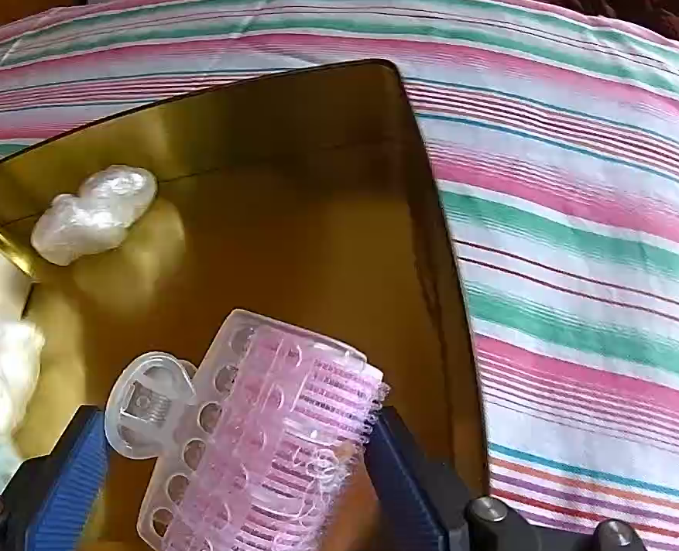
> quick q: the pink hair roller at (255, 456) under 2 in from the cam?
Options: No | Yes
No
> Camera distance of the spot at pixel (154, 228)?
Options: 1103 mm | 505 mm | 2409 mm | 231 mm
231 mm
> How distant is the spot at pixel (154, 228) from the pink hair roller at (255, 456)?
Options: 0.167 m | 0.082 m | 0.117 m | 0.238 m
0.167 m
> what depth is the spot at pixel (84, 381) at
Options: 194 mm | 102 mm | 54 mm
194 mm
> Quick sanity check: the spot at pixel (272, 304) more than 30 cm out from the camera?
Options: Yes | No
No
